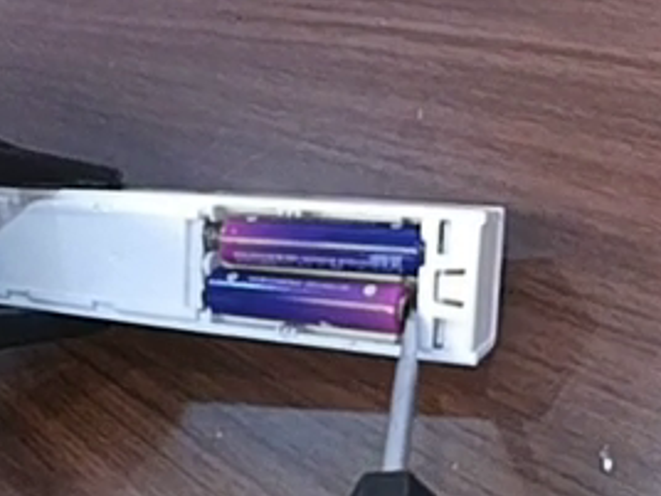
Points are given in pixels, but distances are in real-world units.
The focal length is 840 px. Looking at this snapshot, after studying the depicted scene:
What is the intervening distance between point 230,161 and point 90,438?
0.08 metres

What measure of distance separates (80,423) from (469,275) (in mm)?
117

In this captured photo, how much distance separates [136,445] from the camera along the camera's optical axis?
0.658 feet

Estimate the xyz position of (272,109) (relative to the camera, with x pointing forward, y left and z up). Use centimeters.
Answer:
(23.2, 1.6, 3.9)

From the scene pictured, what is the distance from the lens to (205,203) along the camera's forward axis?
6.69 inches

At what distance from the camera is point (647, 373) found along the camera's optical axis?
0.16m

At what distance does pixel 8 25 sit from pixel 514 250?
243 mm

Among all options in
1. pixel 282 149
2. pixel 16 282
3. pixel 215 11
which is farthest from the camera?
pixel 215 11

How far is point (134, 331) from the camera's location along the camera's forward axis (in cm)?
21.8

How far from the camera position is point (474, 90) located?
0.20m

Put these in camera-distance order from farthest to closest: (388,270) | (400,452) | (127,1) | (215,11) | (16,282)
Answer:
(127,1), (215,11), (16,282), (388,270), (400,452)

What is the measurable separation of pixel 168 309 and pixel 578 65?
112 millimetres

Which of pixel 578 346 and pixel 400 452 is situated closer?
pixel 400 452

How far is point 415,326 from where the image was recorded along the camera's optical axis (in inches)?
6.09

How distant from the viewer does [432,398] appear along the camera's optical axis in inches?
6.82

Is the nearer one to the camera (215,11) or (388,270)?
(388,270)

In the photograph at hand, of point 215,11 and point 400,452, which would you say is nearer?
point 400,452

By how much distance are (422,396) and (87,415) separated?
0.09m

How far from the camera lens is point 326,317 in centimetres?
16.0

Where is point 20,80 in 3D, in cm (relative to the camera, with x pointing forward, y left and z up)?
(29.8, 11.7, 6.4)

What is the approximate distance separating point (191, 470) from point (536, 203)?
0.10 metres

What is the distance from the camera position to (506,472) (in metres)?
0.16

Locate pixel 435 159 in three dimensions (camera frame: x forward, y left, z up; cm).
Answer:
(20.1, -2.5, 2.2)
